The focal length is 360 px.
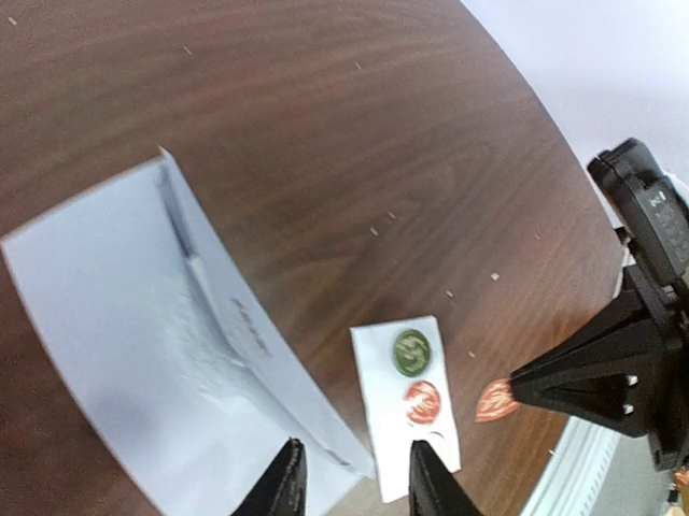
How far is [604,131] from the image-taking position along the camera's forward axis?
465 millimetres

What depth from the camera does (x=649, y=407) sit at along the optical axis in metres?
0.123

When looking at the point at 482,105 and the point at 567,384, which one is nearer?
the point at 567,384

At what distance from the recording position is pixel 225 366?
175 mm

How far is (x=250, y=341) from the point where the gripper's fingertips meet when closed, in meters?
0.109

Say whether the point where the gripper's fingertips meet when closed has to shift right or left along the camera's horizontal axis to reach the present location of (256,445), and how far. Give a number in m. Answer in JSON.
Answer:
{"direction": "left", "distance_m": 0.052}

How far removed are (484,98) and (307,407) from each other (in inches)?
15.43

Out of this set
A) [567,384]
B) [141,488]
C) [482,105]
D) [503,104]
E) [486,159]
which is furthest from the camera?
[503,104]

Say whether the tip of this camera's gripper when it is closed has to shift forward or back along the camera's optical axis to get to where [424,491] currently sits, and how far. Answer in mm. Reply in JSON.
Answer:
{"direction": "back", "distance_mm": 24}

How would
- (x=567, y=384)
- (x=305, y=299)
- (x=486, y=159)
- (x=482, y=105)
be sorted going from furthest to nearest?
(x=482, y=105) > (x=486, y=159) > (x=305, y=299) > (x=567, y=384)

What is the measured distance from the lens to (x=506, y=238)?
324 mm

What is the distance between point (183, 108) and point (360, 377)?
0.203 meters

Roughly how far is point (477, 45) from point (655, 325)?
1.548ft

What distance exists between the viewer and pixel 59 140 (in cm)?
15.4

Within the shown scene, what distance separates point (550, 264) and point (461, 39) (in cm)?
32.3

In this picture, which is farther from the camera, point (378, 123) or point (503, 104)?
point (503, 104)

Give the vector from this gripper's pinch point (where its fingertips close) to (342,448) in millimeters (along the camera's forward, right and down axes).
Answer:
(100, -7, 52)

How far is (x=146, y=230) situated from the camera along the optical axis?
172 millimetres

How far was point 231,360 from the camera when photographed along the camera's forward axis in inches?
6.99

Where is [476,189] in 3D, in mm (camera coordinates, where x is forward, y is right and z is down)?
(320, 115, -74)

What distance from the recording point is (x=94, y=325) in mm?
147

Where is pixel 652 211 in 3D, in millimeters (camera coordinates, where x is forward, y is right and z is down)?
(93, 101, -20)

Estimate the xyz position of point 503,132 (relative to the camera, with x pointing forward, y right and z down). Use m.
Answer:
(0.383, 0.177, -0.161)

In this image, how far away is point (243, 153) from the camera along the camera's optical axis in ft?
0.700

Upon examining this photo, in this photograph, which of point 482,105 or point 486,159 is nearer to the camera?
point 486,159

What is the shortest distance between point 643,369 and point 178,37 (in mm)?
345

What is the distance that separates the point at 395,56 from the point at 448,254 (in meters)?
0.211
